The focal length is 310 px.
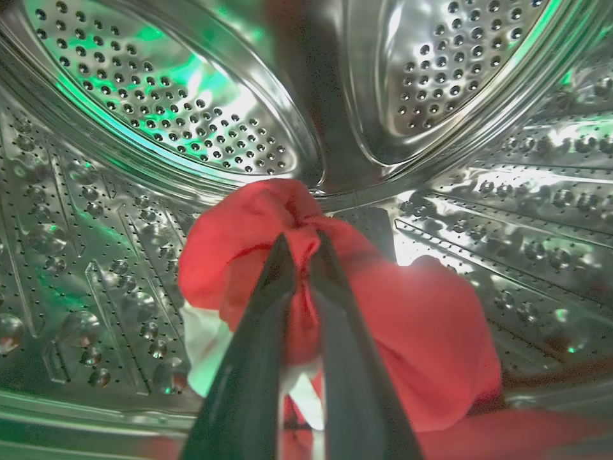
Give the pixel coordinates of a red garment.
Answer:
[414, 319]

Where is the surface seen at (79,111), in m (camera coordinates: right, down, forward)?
(-0.241, -0.126, 0.325)

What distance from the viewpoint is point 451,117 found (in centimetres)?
34.0

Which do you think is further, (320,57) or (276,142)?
(276,142)

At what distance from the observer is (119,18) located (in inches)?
11.57

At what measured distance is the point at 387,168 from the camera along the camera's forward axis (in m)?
0.39

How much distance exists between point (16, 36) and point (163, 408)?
1.144ft

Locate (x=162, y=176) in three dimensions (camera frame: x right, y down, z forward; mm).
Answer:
(-173, -65, 375)

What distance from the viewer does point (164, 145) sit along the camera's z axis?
0.39 meters

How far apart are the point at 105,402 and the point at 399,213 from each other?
0.33 metres

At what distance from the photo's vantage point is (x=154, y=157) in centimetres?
37.4

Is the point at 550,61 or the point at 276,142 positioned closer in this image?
the point at 550,61

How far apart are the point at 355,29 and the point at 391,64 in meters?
0.05

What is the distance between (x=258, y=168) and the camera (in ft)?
1.33

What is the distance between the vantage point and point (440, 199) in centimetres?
35.7

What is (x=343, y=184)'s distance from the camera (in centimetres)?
41.2

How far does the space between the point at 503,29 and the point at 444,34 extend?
0.06 metres
